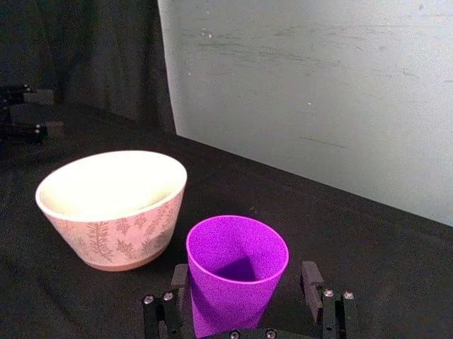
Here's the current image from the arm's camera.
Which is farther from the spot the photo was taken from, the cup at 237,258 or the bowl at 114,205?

the bowl

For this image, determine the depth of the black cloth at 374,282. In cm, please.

28 cm

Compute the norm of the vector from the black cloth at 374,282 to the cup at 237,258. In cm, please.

19 cm

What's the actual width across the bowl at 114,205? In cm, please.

13 cm

